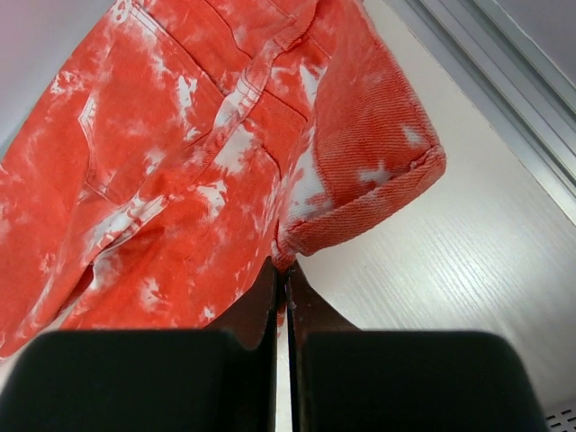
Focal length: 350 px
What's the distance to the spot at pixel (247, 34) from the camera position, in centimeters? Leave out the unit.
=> 28.6
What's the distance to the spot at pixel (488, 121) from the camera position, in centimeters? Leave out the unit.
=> 25.1
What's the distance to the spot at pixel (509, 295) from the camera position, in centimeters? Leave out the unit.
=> 25.3
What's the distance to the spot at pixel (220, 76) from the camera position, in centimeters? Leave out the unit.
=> 29.5
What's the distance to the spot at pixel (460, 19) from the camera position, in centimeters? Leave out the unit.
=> 25.4
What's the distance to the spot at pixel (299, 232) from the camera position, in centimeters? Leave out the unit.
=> 12.8
